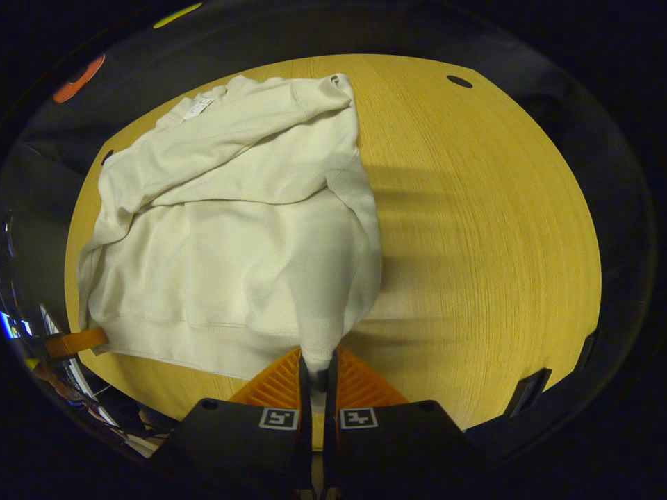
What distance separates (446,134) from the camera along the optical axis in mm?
229

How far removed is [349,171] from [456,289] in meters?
0.167

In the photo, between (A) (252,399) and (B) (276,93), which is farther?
(B) (276,93)

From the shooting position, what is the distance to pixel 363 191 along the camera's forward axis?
0.206m

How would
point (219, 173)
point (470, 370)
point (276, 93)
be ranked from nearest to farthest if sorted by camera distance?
point (470, 370)
point (219, 173)
point (276, 93)

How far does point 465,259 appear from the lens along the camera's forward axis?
19.2 cm

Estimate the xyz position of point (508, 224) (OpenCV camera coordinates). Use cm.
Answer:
(19.8, -3.4, 19.5)

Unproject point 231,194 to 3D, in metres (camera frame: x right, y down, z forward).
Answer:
(-0.107, -0.068, 0.213)

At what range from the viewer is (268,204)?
0.215 m

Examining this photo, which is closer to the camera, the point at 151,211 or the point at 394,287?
the point at 394,287

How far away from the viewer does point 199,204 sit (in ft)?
0.707

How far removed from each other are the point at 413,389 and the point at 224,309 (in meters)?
0.201

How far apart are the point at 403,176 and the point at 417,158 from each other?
0.037 meters

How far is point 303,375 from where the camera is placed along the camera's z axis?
10.6cm

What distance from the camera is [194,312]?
7.13 inches

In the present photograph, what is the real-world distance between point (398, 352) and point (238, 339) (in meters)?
0.145

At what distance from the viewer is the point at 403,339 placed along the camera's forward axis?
0.179 m

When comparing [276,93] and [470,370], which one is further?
[276,93]

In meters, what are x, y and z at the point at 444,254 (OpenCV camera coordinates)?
(0.106, 0.004, 0.195)

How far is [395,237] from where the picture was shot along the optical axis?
0.668 ft

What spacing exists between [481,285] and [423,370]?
0.352 feet

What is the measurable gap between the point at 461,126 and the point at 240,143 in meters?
0.294

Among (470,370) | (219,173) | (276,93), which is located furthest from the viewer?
(276,93)
